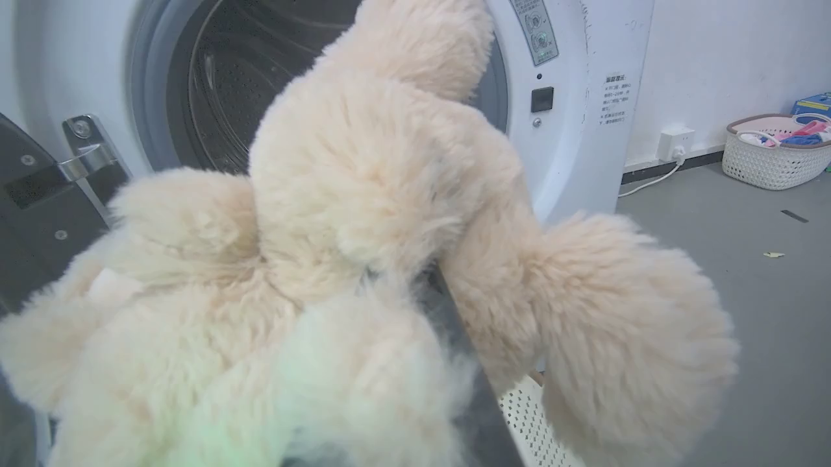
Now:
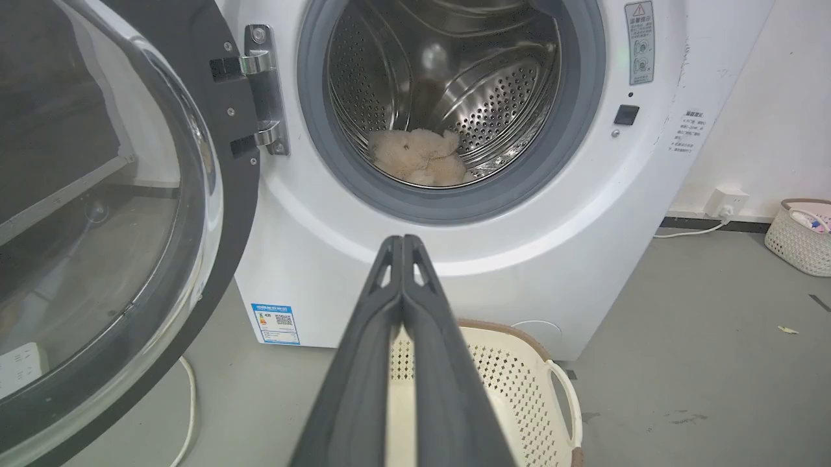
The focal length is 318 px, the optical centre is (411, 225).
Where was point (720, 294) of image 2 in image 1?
[697, 237]
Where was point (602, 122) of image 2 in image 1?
[518, 114]
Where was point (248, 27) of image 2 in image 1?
[65, 123]
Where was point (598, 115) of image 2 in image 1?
[512, 108]
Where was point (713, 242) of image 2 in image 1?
[675, 185]
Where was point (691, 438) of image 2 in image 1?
[716, 408]
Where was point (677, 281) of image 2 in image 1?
[653, 237]
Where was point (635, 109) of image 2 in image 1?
[549, 91]
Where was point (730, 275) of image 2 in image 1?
[701, 215]
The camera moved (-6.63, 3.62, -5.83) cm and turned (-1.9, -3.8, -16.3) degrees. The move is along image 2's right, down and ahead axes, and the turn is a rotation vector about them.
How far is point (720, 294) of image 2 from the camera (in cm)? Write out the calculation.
In image 1: (697, 237)
Lens distortion: too large to triangulate
Depth ≈ 79.8 cm
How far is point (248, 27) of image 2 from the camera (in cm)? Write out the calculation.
In image 1: (65, 123)
Lens distortion: too large to triangulate
Depth ≈ 32.1 cm
